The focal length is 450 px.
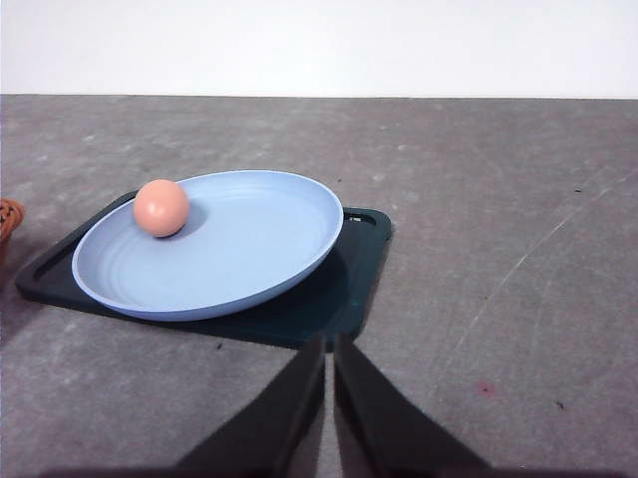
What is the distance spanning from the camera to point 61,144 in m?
0.602

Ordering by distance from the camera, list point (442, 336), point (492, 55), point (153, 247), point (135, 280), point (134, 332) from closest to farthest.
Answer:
1. point (442, 336)
2. point (134, 332)
3. point (135, 280)
4. point (153, 247)
5. point (492, 55)

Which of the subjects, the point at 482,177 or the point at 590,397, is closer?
the point at 590,397

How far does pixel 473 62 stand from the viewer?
0.647 metres

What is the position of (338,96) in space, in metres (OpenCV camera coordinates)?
(0.017, -0.225, 0.715)

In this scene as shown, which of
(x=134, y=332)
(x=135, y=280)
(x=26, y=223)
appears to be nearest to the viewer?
(x=134, y=332)

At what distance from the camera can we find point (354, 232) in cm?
37.6

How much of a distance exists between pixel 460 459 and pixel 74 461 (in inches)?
8.98

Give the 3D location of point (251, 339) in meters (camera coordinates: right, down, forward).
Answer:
(-0.048, 0.064, 0.285)

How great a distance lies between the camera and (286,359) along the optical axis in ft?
0.893

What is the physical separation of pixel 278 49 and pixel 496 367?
596mm

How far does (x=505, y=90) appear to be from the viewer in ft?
2.156

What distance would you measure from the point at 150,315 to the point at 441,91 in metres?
0.559

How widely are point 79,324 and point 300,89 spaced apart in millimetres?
525

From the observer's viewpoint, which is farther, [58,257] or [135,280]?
[58,257]

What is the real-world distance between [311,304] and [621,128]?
466mm

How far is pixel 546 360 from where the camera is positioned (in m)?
0.259

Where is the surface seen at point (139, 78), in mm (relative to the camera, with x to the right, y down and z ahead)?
(-321, -273, 773)

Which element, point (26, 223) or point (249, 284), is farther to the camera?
point (26, 223)

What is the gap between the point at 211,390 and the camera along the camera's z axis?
0.256m

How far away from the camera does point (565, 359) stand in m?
0.259

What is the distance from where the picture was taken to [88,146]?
1.934ft

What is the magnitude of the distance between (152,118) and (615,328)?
63.7cm
